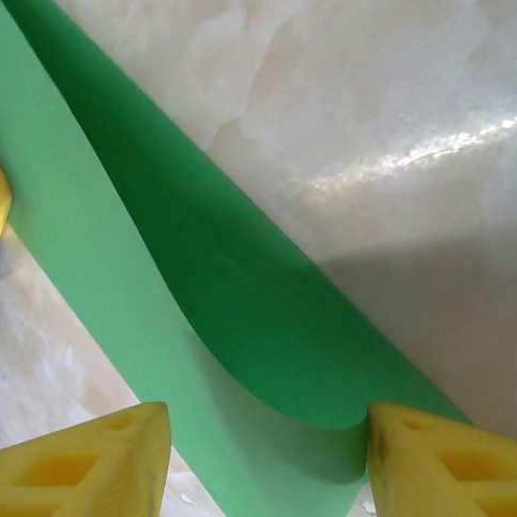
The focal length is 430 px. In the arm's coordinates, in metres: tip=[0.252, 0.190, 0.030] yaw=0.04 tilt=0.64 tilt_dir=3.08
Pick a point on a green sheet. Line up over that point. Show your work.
Green sheet: pixel (115, 189)
Where the gripper would land: (311, 379)
Offset right in the picture ≈ -0.068 m
Offset up in the picture ≈ 0.040 m
Picture right, in the arm's axes = (cos(yaw), sin(yaw)) = (cos(0.04), sin(0.04)) = (0.999, 0.040)
Picture up, in the arm's axes = (-sin(yaw), cos(yaw)) = (-0.040, 0.999)
Move = offset right × picture right + offset up × picture up = -0.068 × (0.999, 0.040) + 0.040 × (-0.040, 0.999) = (-0.070, 0.037) m
Goal = tip + move = (0.252, 0.190) + (-0.070, 0.037) = (0.182, 0.227) m
Distance to move = √((-0.070)² + 0.037²) = 0.079 m
Lined up before moving (within 0.02 m)? 0.079 ≥ 0.02, so no
